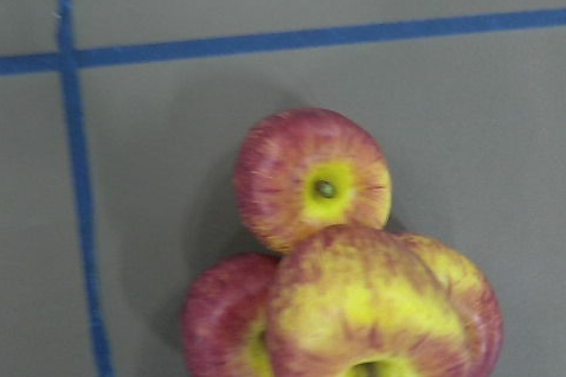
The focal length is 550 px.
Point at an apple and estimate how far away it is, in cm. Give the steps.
Position in the image: (310, 173)
Edges: (236, 194), (382, 156)
Size in pixels = √((382 − 236)² + (194 − 156)²) = 151 px
Real size ≈ 6.6 cm
Depth = focal length × real size / size in pixels = 550 × 6.6 / 151 = 24.0 cm
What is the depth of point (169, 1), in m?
0.29
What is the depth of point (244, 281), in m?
0.24
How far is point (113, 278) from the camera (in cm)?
28.5
